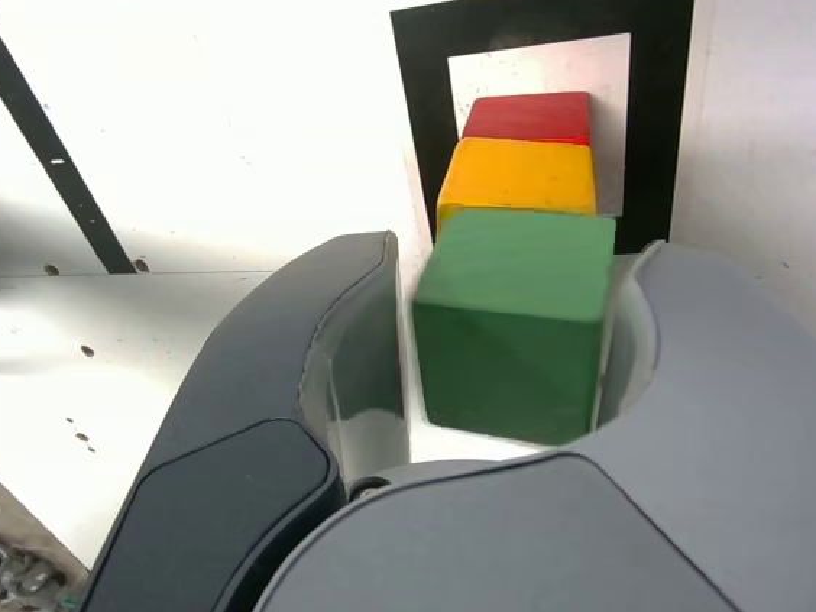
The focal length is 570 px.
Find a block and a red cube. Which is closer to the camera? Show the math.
Block: at (512, 174), depth ≈ 15.7 cm
Red cube: at (528, 116), depth ≈ 18.9 cm
Depths: 15.7 < 18.9
Answer: block
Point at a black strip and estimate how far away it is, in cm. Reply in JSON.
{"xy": [0, 64], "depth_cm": 24.7}
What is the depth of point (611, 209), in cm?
22.5
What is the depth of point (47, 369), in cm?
39.5
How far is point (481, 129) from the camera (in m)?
0.185
